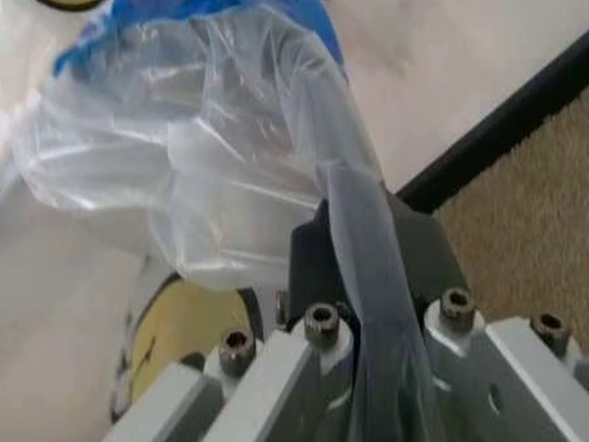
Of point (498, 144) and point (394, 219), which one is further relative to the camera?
point (498, 144)

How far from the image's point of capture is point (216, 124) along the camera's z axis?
0.495 ft

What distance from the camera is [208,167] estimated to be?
0.16 m

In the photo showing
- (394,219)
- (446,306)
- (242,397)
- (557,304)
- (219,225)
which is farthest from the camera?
(557,304)

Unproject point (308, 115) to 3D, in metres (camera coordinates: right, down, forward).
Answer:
(0.004, -0.024, 0.127)

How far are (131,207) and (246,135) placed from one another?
2.30 inches

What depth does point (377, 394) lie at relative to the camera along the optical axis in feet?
0.30

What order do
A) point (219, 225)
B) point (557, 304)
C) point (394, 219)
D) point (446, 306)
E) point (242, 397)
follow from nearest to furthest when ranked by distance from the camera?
1. point (242, 397)
2. point (446, 306)
3. point (394, 219)
4. point (219, 225)
5. point (557, 304)

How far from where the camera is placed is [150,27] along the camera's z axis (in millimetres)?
152

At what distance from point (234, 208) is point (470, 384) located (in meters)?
0.10

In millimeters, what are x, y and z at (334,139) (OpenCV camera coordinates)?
(12, -17, 120)

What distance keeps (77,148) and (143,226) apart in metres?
0.04

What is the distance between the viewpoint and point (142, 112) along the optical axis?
0.530 feet

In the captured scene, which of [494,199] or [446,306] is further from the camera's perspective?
[494,199]

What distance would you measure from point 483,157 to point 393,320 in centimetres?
40.8

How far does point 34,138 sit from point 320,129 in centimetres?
12.6

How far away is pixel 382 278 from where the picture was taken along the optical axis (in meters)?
0.10

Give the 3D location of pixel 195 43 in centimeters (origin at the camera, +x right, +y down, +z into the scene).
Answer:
(-3.5, -4.7, 14.8)

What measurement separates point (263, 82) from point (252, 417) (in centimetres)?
9.4

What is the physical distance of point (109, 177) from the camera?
0.565ft

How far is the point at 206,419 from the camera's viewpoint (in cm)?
7.8

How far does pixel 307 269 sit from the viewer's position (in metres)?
0.11

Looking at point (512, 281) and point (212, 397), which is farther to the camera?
point (512, 281)
